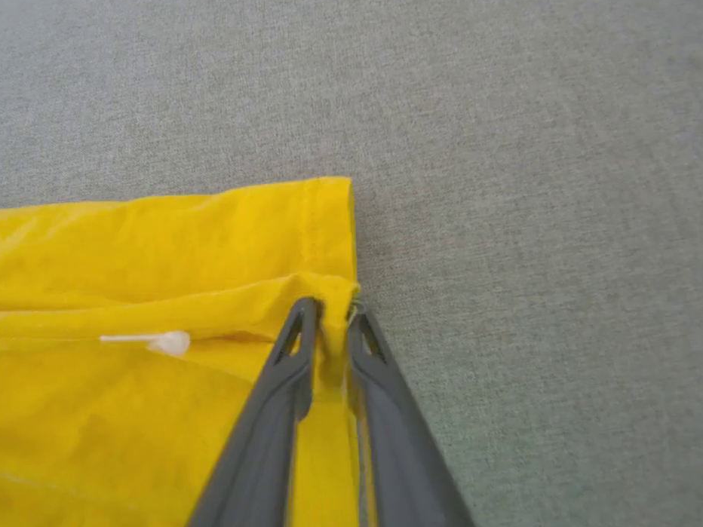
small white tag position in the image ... <153, 341>
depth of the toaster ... Not in frame
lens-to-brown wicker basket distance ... Not in this picture
